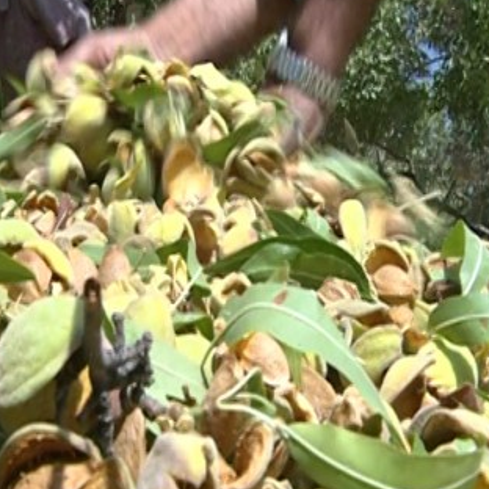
**Question:** Measure longest side of the wristwatch @ x=303, y=74. Answer in m.
**Answer:** 0.07 meters

